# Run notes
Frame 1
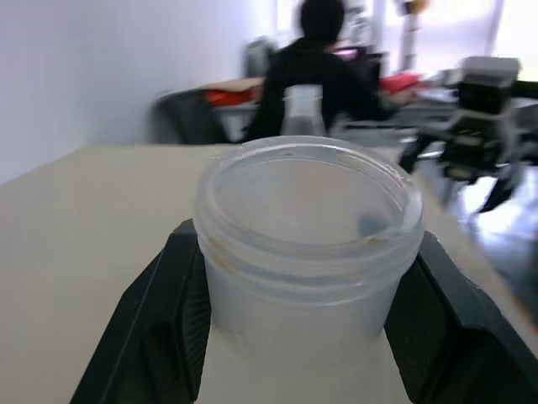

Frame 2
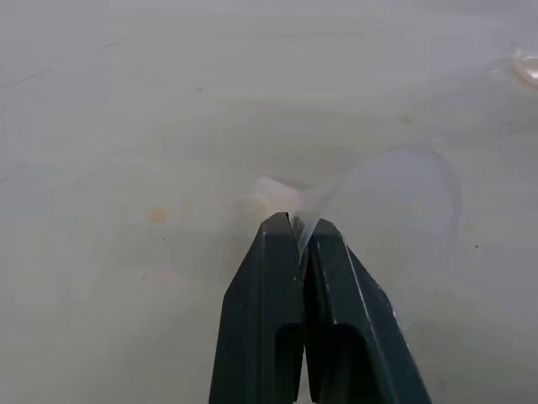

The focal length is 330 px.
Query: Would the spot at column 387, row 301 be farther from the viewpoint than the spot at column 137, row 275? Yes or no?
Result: No.
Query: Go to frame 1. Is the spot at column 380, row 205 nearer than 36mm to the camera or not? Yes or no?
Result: No.
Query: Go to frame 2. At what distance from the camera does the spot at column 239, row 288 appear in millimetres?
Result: Roughly 66mm from the viewpoint.
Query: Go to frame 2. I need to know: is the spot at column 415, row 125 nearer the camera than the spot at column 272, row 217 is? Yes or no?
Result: No.
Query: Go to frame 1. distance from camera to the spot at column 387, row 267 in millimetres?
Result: I'd say 63mm.
